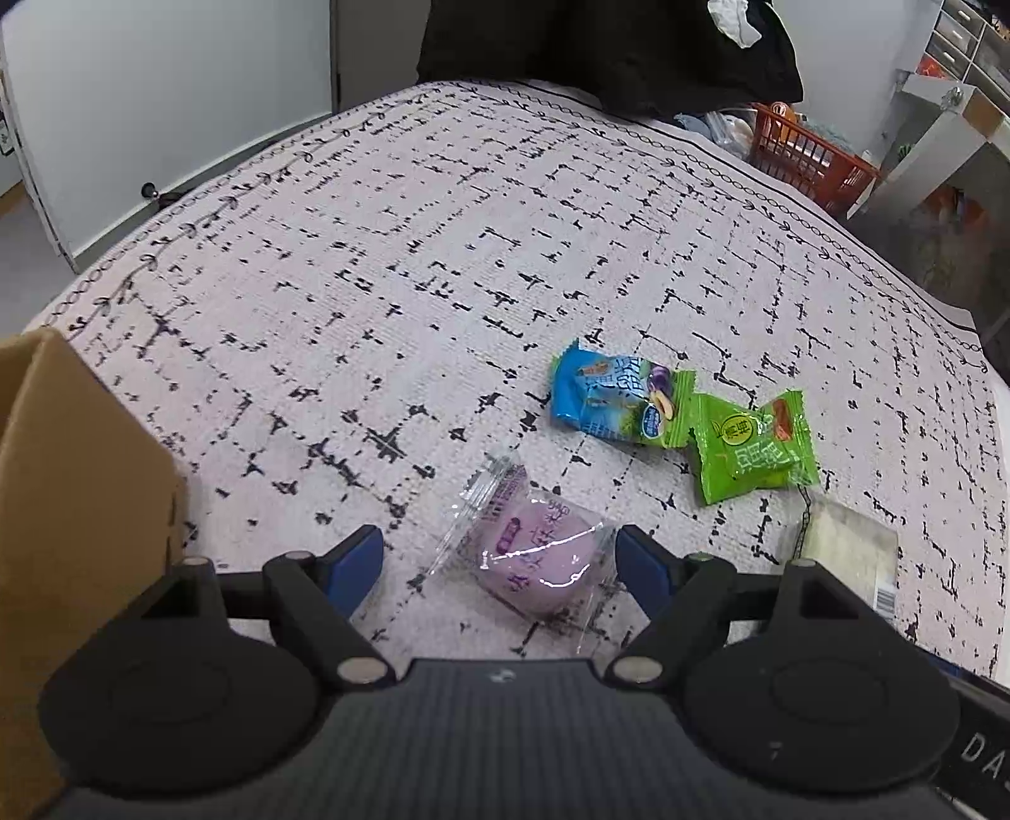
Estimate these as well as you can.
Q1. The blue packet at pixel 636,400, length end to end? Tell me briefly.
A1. Maybe 5.8cm.

